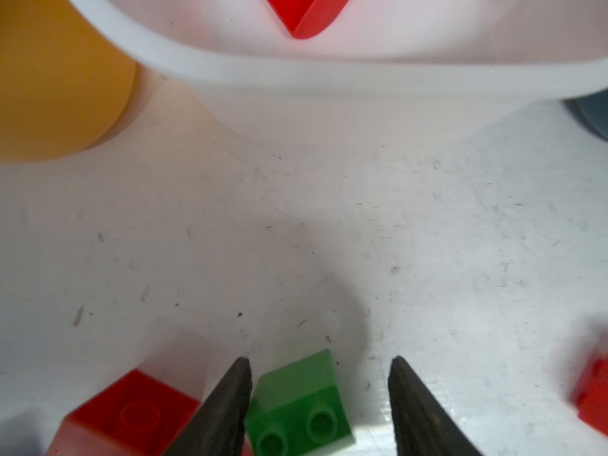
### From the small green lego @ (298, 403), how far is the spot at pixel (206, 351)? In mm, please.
50 mm

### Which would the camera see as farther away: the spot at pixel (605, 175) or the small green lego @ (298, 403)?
the spot at pixel (605, 175)

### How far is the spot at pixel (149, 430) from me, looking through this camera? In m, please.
0.091 m

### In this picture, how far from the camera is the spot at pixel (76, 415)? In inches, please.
3.4 in

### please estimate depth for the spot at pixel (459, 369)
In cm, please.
11.1 cm

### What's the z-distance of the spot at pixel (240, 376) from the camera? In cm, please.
8.7 cm

